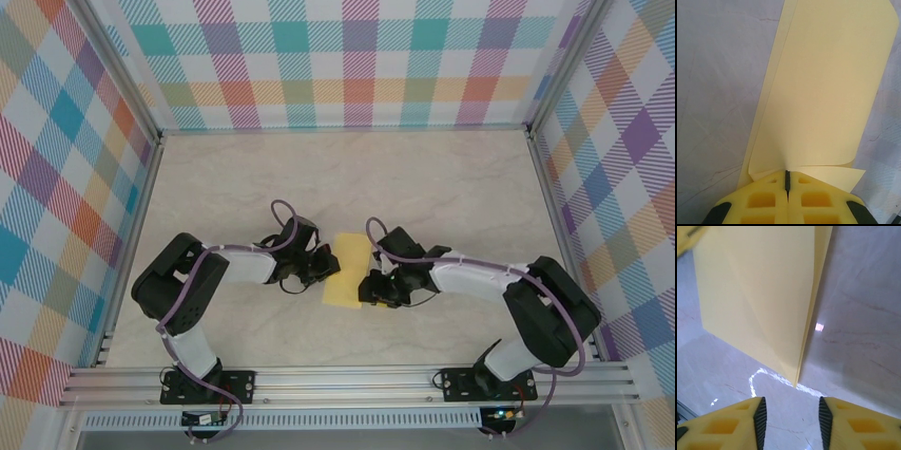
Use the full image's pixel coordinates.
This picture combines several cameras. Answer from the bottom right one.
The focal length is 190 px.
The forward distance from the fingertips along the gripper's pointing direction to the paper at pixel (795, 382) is 28 mm.
